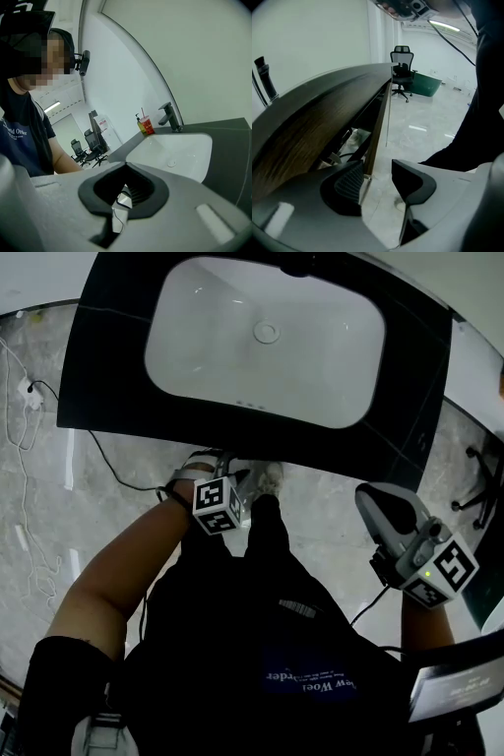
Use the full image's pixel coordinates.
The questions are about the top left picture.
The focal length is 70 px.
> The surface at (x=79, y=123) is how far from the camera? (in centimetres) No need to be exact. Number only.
364
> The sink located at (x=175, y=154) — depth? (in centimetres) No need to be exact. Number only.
39
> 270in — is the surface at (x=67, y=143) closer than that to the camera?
yes
